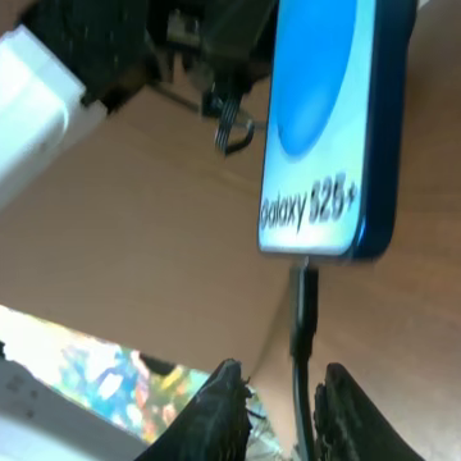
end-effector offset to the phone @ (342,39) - right: 13 mm / up: 71 mm / forward: 37 mm
